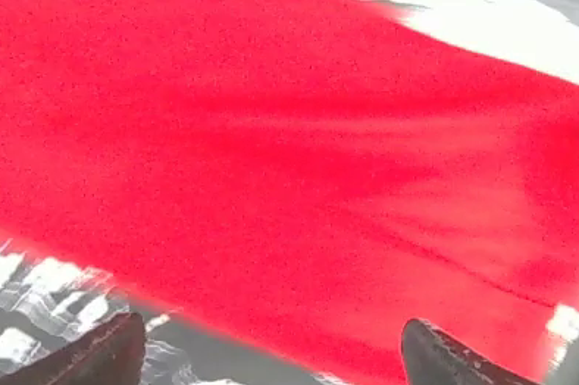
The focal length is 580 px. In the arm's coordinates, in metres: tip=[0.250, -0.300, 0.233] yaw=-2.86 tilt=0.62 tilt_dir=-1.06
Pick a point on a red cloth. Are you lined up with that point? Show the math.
Red cloth: pixel (128, 99)
Going straight down, the gripper lands at: (331, 200)
Gap right in the image: about -0.130 m
Gap up in the image: about 0.058 m
Image right, in the arm's axes = (cos(yaw), sin(yaw)) = (cos(-2.86), sin(-2.86)) = (-0.961, -0.278)
Image up, in the arm's axes = (-sin(yaw), cos(yaw)) = (0.278, -0.961)
Move = gap right * image right + gap up * image up = -0.130 * (-0.961, -0.278) + 0.058 * (0.278, -0.961) = (0.141, -0.020) m
Goal = tip + move = (0.250, -0.300) + (0.141, -0.020) = (0.391, -0.320) m
Length of the move = sqrt(0.141^2 + (-0.020)^2) = 0.142 m
Lined up (within 0.02 m)? 0.142 >= 0.02, so no
